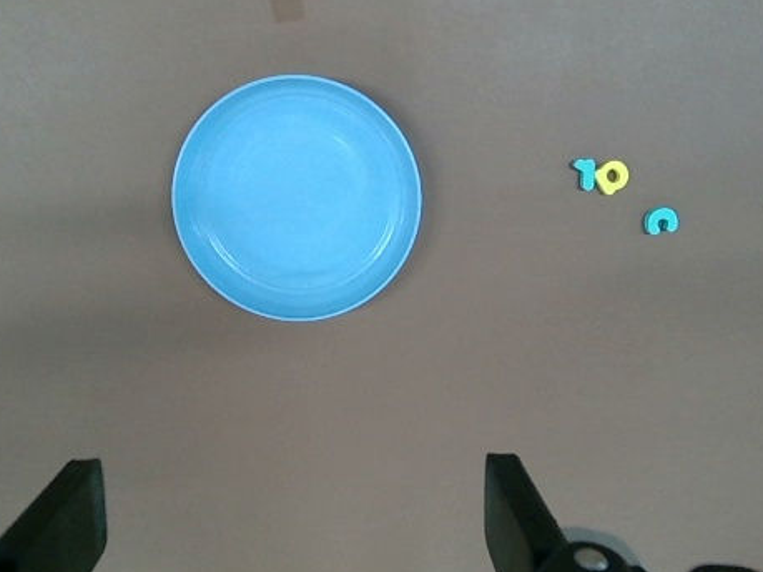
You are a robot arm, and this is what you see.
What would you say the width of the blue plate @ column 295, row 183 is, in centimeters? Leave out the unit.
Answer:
19.7
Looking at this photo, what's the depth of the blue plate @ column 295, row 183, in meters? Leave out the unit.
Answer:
0.526
